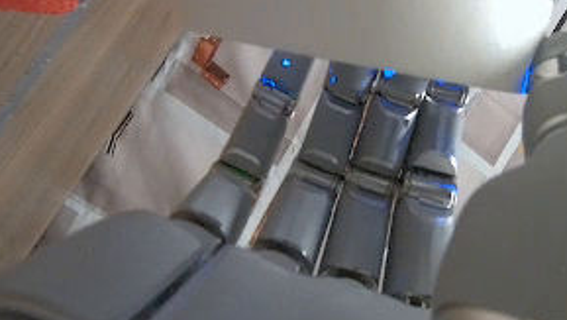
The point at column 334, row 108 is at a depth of thirteen centimetres.
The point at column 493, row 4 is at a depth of nine centimetres.
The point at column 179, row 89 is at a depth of sixty-six centimetres.
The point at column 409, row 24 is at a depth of nine centimetres.
